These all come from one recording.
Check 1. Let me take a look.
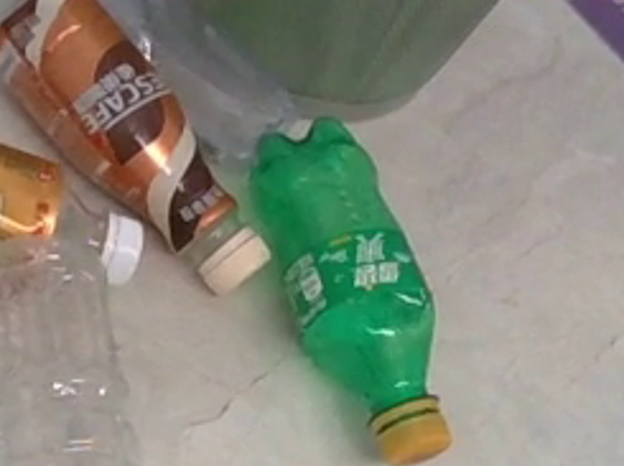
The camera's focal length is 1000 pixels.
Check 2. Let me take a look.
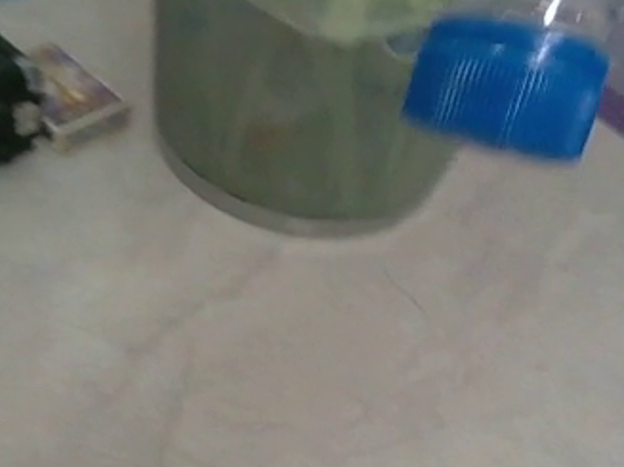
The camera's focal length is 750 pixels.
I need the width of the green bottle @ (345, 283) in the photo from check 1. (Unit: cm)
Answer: About 5.9 cm
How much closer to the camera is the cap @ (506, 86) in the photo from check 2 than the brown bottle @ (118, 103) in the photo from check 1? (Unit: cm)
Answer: 32.8 cm
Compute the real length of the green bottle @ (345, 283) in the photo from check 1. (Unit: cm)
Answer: About 15.6 cm
